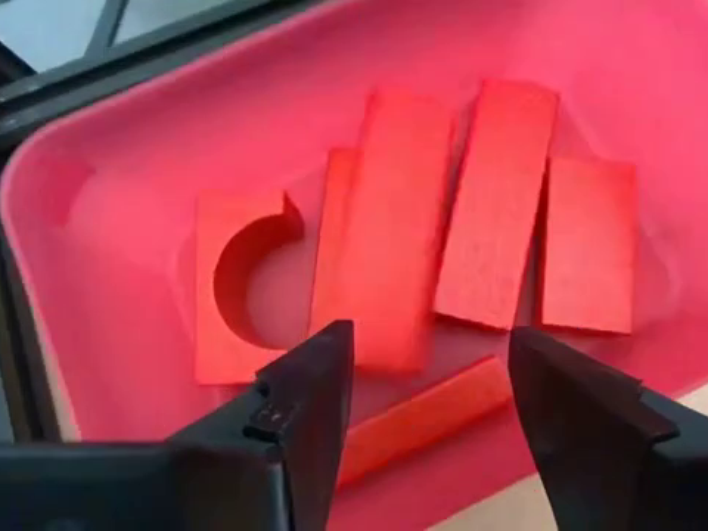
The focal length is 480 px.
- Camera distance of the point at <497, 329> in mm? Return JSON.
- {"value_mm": 130}
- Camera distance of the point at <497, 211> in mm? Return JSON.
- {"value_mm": 133}
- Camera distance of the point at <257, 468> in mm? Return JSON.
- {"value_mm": 48}
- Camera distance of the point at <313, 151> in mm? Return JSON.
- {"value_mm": 171}
